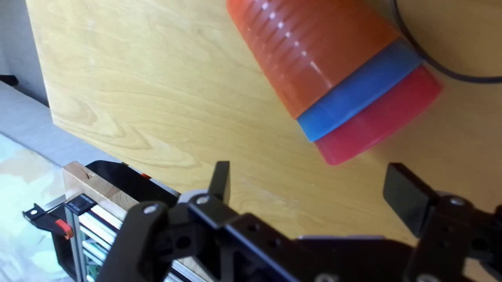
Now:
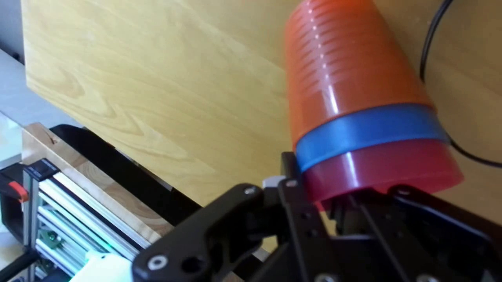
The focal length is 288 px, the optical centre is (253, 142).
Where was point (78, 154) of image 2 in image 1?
[111, 186]
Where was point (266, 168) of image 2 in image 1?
[269, 157]
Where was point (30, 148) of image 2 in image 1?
[72, 188]
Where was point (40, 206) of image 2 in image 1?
[83, 240]
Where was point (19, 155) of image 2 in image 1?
[63, 196]
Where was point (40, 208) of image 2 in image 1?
[84, 243]
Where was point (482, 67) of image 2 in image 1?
out of view
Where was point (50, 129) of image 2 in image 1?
[86, 166]
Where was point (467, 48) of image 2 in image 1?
out of view
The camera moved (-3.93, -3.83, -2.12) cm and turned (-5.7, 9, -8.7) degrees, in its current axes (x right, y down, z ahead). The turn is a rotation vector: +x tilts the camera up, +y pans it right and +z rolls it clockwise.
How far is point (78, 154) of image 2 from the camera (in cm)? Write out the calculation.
Same point in image 1: (111, 186)
Lens distortion: small
With the camera's turn undone = (111, 186) rotated by (5.7, -9, 8.7) degrees = (47, 132)
Shift in x = 47 - 78 = -31 px
Pixels from centre = 47 - 253 = -206 px
Depth = (focal length × move right - pixels from centre × move ahead) / shift = (288 × (-3.93) - (-206) × (-2.12)) / (-31) = (-1131.84 - 436.72) / (-31) = -1568.56 / (-31) = 50.6 cm
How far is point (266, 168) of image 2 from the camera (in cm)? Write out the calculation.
Same point in image 1: (269, 157)
Lens distortion: small
With the camera's turn undone = (269, 157) rotated by (5.7, -9, 8.7) degrees = (223, 127)
Shift in x = 223 - 266 = -43 px
Pixels from centre = 223 - 253 = -30 px
Depth = (focal length × move right - pixels from centre × move ahead) / shift = (288 × (-3.93) - (-30) × (-2.12)) / (-43) = (-1131.84 - 63.6) / (-43) = -1195.44 / (-43) = 27.8 cm
